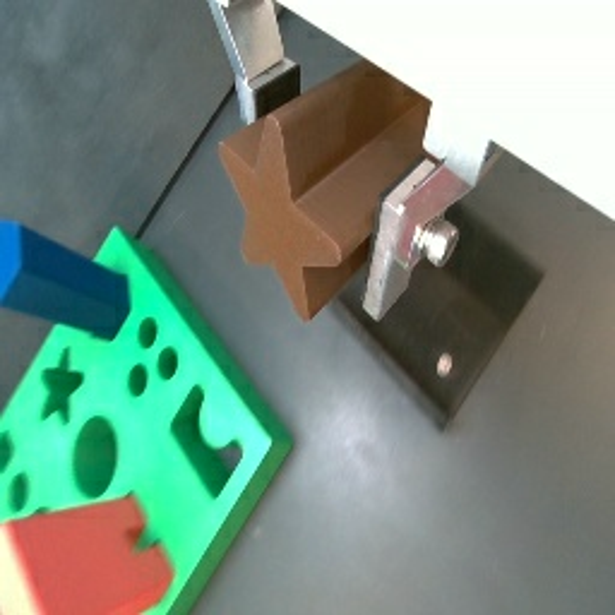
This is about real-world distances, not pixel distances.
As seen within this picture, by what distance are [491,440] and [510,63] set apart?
10.15 inches

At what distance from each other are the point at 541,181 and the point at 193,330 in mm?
298

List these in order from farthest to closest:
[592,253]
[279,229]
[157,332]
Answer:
[157,332] → [592,253] → [279,229]

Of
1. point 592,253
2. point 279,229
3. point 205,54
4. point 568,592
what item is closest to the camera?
point 279,229

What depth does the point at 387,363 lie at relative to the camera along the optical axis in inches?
10.03

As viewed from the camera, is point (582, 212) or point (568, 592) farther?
point (582, 212)

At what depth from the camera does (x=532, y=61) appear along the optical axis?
60mm

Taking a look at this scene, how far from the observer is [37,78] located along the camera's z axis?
35.2 cm

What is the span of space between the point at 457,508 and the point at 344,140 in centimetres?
23.7

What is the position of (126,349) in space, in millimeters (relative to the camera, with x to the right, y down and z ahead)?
(-156, 26, 335)

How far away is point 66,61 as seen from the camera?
355 millimetres

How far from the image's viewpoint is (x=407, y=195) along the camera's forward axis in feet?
0.327

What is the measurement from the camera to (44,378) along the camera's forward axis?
1.203ft

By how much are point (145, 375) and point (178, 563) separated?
0.127m

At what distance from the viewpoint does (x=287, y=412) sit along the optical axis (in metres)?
0.329

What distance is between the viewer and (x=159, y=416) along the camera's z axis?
1.023 feet

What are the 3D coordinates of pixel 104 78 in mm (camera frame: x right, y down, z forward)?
(-193, -172, 367)

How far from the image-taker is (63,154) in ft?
1.222

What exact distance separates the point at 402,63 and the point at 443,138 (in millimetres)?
23

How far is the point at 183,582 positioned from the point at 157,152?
0.309 metres

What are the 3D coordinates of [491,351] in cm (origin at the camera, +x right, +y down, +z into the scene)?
(14.2, 2.3, 27.9)

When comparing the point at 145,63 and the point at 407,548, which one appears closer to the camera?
the point at 407,548

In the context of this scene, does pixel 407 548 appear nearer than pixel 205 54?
Yes
